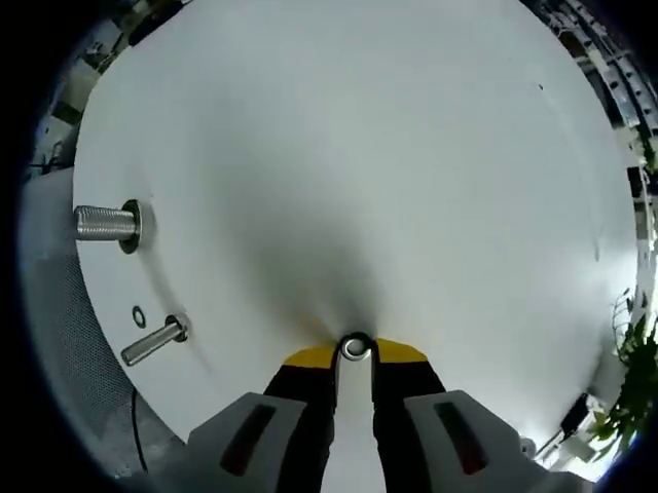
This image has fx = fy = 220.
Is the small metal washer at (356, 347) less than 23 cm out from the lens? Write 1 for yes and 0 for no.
1

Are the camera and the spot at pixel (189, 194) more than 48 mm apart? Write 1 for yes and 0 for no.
1

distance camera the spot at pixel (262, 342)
Roughly 12 cm.

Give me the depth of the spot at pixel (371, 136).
Roughly 12 cm.

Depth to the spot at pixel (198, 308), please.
Roughly 12 cm.

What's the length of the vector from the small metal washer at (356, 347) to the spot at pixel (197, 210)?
Roughly 13 cm.

